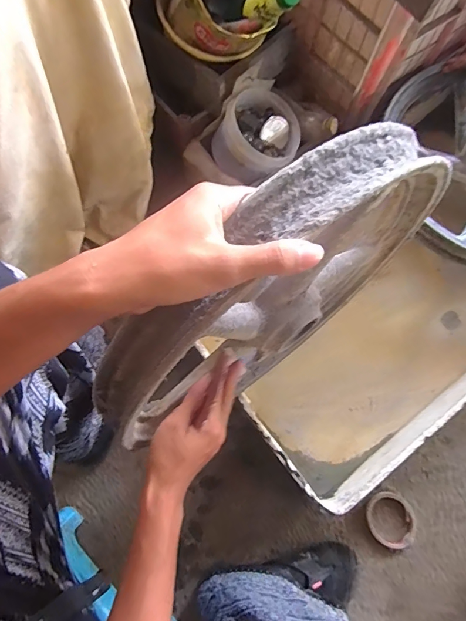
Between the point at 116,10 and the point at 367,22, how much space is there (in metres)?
0.428

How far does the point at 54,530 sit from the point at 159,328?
11.26 inches

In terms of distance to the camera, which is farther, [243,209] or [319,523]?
[319,523]

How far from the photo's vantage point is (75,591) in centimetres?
45.9

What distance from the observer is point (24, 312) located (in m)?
0.242

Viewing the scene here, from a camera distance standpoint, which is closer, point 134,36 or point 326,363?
point 134,36

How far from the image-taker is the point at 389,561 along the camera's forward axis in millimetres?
712

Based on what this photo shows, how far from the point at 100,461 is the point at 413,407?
1.908 feet

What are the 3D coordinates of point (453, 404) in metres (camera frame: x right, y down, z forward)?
(0.369, 0.157, 0.682)

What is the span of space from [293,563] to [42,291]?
63.1 centimetres

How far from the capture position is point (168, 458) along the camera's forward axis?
1.367 feet

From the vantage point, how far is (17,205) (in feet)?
1.765

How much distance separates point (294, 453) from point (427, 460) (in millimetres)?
252

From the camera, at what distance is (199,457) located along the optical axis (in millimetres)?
427

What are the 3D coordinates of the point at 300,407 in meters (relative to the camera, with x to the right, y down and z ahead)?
(0.124, 0.178, 0.750)

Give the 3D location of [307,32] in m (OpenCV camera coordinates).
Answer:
(0.150, -0.559, 0.818)

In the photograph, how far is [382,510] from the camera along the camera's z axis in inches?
28.89

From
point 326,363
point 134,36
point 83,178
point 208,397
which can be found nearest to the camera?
point 208,397

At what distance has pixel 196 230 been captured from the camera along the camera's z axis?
25.2 cm

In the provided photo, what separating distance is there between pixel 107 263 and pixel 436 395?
2.341 feet

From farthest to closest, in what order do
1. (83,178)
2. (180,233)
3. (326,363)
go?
(326,363) > (83,178) > (180,233)

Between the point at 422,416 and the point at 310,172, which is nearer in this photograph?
the point at 310,172

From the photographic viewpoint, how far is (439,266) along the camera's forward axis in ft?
2.680
